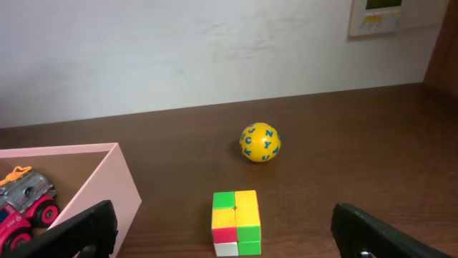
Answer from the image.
Query: which one's farther from the fingertips, the colour cube at [236, 221] or the ball?
Result: The ball
Query: For a robot that picked up the ball, which way would it carry it to reach the box at [62, 162], left or right in the frame?
Result: Left
Query: Is the colour cube at [236, 221] located up or down from the box at [62, 162], as seen in the picture?
Result: Down
Query: Would the fingertips overshoot the box at [62, 162] if the gripper advanced 0.3 meters? Yes or no?
Result: Yes
